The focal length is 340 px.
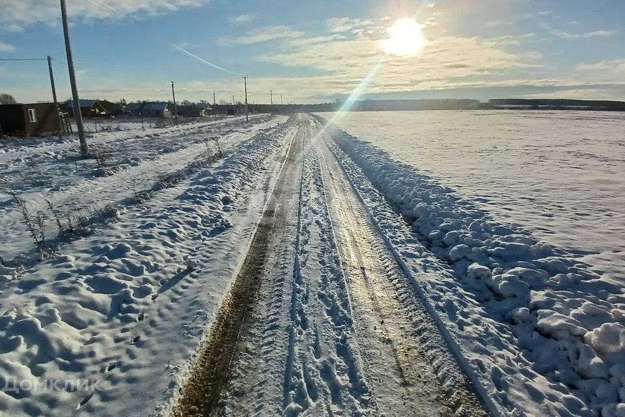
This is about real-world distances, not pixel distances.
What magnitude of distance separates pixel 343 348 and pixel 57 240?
689 centimetres

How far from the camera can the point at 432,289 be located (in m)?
5.64

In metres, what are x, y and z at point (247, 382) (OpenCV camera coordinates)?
(-0.72, 1.94, 3.77)

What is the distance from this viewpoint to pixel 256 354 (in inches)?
165

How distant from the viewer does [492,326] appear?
4746mm

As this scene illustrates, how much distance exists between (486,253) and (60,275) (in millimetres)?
7845

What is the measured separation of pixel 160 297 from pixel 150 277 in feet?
2.26

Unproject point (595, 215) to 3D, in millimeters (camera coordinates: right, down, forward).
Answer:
(7570, 200, 9062)

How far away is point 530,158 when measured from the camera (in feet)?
64.7

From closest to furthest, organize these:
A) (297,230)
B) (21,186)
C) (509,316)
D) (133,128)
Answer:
1. (509,316)
2. (297,230)
3. (21,186)
4. (133,128)

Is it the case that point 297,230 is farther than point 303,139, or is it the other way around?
point 303,139

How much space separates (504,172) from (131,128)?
42.8 meters

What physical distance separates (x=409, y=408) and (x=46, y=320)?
15.5 ft

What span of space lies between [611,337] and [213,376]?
187 inches

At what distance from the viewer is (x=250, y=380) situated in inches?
150

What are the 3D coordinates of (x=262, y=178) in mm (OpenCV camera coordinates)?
(-2128, -1249, 14281)

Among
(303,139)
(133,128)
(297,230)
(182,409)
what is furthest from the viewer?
(133,128)

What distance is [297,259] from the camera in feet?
22.0

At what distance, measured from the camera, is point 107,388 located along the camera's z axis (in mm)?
3707

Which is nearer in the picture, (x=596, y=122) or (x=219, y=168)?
(x=219, y=168)

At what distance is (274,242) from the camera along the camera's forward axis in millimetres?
7672

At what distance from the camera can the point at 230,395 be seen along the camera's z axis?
3627 mm

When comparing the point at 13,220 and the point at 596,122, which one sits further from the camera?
the point at 596,122
